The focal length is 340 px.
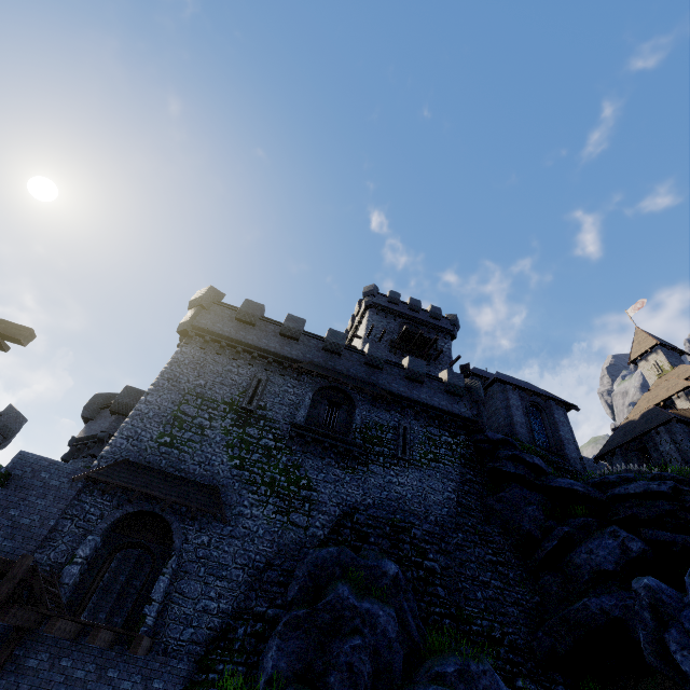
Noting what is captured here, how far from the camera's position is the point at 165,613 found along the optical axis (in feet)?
41.7

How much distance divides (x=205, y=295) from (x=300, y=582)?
17146mm

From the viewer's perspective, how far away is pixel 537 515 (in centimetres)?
1848

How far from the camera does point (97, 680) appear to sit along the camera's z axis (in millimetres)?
11133

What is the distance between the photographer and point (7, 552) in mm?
12445

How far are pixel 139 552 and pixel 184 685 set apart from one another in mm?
8520

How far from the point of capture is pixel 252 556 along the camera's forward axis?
48.2 ft

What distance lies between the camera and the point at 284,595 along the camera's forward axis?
1342cm

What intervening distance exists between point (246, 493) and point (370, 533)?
243 inches

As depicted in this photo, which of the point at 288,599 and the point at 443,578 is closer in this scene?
the point at 288,599

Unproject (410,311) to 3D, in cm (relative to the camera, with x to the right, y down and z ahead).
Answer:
(728, -379, 3853)

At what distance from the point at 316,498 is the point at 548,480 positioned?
13.6 m

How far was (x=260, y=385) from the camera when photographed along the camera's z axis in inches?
795

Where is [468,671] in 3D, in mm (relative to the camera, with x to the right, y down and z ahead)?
(3877, 10243, 10836)

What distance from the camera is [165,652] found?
12078 millimetres

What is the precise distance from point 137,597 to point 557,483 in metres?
21.3

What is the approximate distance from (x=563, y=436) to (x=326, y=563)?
20167mm

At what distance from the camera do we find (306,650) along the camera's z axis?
1067 centimetres

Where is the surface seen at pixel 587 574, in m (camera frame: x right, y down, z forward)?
(11.05, 10.46, 15.75)

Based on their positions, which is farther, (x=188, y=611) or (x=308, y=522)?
(x=308, y=522)

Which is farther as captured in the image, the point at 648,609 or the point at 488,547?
the point at 488,547

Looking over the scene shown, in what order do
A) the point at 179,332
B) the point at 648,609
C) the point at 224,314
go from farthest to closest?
the point at 224,314 → the point at 179,332 → the point at 648,609

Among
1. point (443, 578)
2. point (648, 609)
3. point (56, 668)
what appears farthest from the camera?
point (443, 578)
